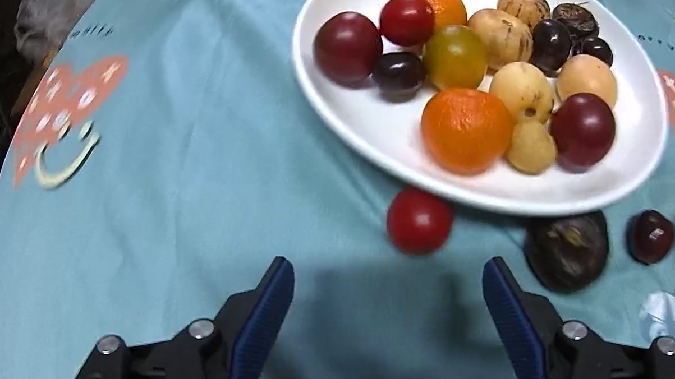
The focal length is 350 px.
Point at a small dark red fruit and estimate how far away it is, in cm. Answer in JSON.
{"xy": [348, 45], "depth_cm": 17.5}
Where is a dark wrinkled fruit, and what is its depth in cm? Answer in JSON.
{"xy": [566, 252], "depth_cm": 14.1}
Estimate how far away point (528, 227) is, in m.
0.17
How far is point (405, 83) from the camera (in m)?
0.18
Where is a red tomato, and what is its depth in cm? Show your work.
Pixel: (419, 219)
Endpoints: (388, 209), (447, 238)
Size in pixels = sqrt((447 - 388)^2 + (238 - 209)^2) = 66 px
Real size: about 2.9 cm
Depth = focal length * real size / size in pixels = 350 * 2.9 / 66 = 15.4 cm
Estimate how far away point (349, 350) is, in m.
0.13
